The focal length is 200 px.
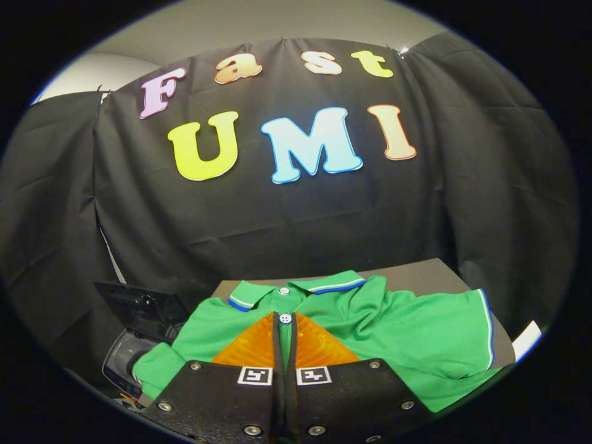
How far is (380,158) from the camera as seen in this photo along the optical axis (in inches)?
27.35

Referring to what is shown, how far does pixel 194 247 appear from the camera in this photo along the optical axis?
0.769 m

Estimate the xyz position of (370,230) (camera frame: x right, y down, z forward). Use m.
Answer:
(0.298, 0.039, 0.763)

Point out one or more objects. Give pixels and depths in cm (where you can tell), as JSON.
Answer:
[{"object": "dark grey table", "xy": [431, 271], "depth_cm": 25.5}, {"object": "pale ceiling", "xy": [259, 21]}, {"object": "black cloth wall", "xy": [271, 216], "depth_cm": 78.3}]

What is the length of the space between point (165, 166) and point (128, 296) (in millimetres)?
640

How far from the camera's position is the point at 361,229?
764 millimetres

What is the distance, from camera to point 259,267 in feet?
2.675

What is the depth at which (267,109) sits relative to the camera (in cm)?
69.5

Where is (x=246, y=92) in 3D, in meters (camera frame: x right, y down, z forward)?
(-0.206, -0.650, 0.682)

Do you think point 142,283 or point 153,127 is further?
point 142,283

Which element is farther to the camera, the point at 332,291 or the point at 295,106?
the point at 295,106

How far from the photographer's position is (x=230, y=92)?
0.681 metres

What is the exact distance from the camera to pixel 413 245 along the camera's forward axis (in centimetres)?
77.3

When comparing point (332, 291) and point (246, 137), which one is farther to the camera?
point (246, 137)

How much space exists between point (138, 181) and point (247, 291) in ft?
2.698

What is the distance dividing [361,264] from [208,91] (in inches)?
44.40

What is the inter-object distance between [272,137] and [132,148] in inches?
26.17

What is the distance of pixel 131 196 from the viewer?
0.668 metres
